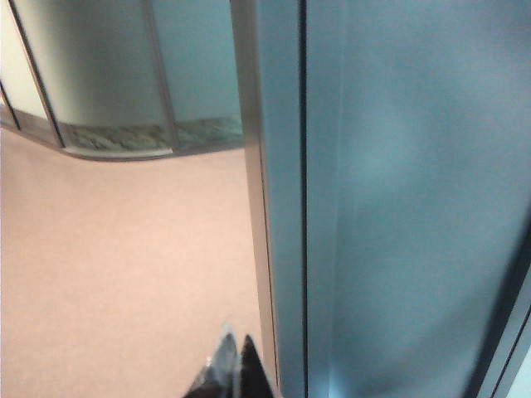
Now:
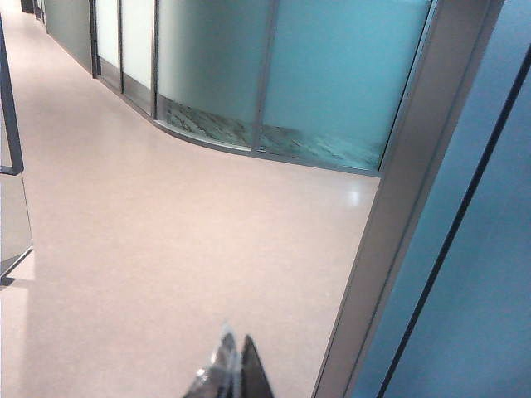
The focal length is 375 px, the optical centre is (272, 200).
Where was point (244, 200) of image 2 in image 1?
[181, 205]
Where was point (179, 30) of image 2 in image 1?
[56, 50]
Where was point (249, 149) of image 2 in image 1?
[171, 150]
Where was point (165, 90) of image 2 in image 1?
[64, 116]
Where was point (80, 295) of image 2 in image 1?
[46, 360]
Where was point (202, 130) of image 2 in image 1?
[117, 143]
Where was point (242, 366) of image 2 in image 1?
on the gripper
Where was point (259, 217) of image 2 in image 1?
[201, 218]
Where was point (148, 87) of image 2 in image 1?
[43, 116]
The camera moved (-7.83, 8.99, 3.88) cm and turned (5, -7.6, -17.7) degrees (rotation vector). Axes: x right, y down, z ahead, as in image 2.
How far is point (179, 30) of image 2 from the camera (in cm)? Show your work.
Same point in image 1: (56, 50)
Lens distortion: small
Corrected for the turn = (56, 50) rotated by (-5, 7.6, 17.7) degrees = (168, 48)
Shift in y = 48 − 30 = 18 px
Pixels from centre = 48 − 200 = -152 px
Depth = (focal length × move down − pixels from centre × move ahead) / shift = (375 × 8.99 − (-152) × 3.88) / 18 = (3371.25 − (-589.76)) / 18 = 3961.01 / 18 = 220.1 cm
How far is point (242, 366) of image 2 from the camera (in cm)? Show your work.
Same point in image 1: it moves with the camera, so can't triangulate
Estimated depth ≈ 8.6 cm
